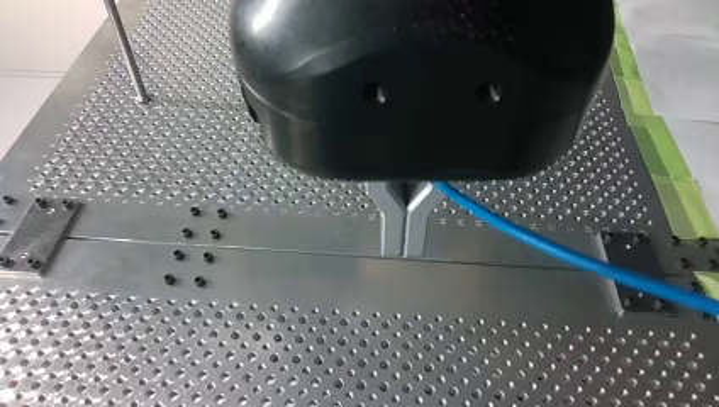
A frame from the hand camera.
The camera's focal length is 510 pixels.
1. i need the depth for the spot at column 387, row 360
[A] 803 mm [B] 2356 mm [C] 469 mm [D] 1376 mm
C
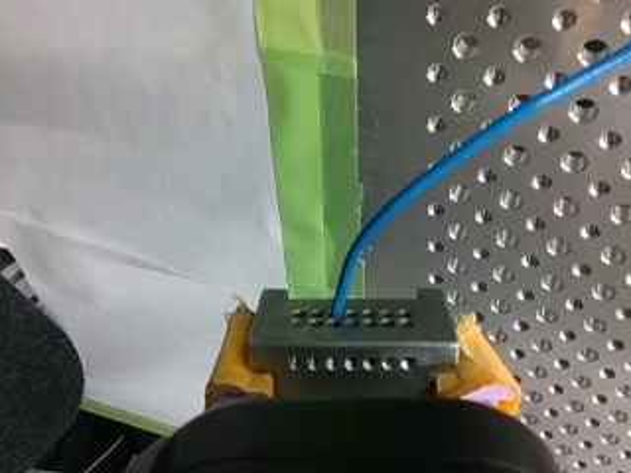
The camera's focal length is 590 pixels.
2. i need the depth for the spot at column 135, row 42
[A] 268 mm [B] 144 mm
A
